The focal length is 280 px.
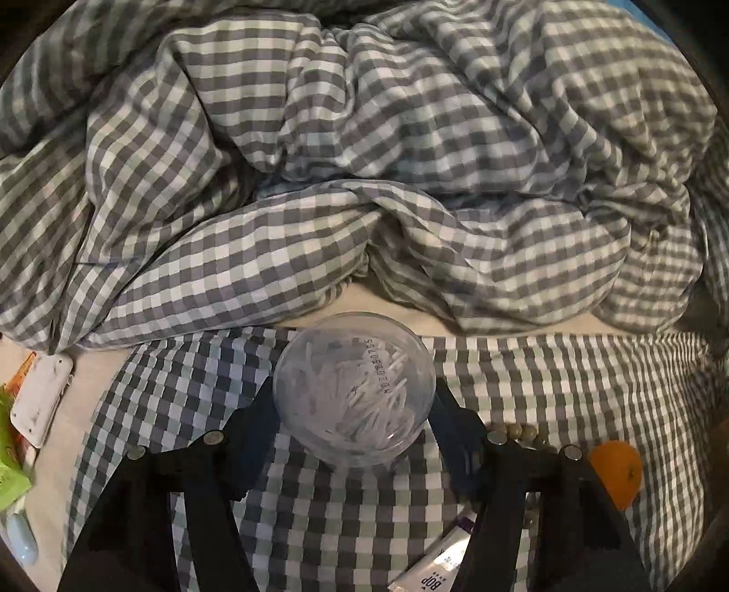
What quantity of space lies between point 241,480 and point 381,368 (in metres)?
0.065

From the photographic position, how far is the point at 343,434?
95 mm

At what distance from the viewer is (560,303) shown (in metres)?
0.179

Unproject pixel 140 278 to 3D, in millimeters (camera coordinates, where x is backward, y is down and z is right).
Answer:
(-163, -25, -158)

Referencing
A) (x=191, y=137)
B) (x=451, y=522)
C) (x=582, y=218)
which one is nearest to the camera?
(x=451, y=522)

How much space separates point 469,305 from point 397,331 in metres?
0.098

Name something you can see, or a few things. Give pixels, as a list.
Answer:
- clear round plastic jar [353,387]
- white flat case [40,401]

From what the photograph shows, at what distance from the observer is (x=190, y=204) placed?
17.6 centimetres

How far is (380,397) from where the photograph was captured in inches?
3.97

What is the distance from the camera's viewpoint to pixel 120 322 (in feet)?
0.535

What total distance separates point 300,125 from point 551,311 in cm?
22.8

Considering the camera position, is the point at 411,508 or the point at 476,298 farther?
the point at 476,298

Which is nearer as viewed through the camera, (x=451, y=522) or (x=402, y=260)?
(x=451, y=522)

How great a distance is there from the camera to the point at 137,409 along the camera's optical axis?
144mm

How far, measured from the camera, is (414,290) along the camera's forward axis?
207 mm

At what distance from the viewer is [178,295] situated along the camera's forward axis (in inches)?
6.42

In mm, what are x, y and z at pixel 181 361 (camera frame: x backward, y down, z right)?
(-171, 35, -123)

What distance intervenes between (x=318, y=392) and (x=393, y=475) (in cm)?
8.3
